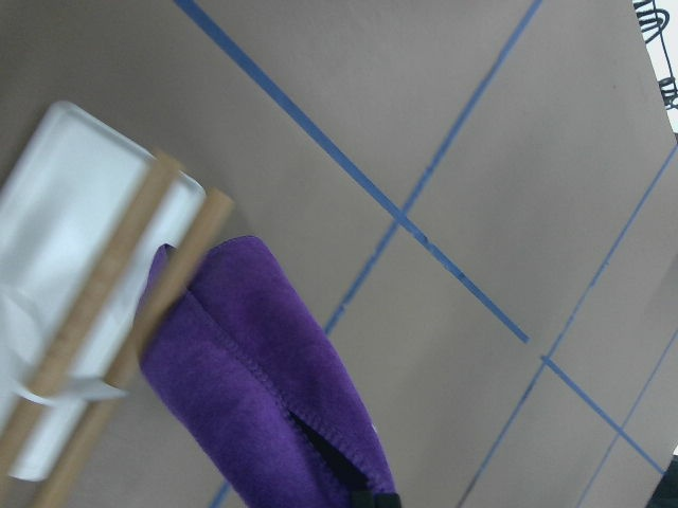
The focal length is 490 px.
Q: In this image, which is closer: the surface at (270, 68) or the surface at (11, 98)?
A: The surface at (11, 98) is nearer the lens.
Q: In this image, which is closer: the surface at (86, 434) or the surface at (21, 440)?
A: The surface at (21, 440) is nearer the lens.
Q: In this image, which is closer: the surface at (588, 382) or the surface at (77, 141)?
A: The surface at (77, 141) is nearer the lens.
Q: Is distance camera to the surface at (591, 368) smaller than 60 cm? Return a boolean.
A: false
